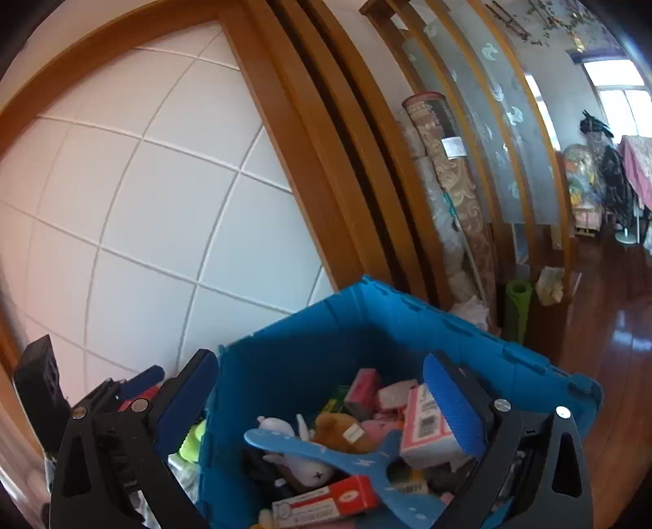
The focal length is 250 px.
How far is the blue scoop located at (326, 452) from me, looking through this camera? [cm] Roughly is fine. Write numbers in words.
twenty-five centimetres
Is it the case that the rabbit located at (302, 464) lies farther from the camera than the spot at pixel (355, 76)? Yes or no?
no
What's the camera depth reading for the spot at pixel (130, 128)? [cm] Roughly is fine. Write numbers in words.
sixty centimetres
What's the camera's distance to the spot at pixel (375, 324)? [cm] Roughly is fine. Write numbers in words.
sixty centimetres
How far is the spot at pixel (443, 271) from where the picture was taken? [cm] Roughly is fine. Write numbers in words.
one hundred centimetres
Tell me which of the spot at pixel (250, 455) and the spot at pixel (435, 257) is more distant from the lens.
the spot at pixel (435, 257)
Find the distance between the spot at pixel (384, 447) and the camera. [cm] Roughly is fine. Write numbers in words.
twenty-eight centimetres
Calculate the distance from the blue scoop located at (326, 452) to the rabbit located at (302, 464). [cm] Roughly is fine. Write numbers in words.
four centimetres
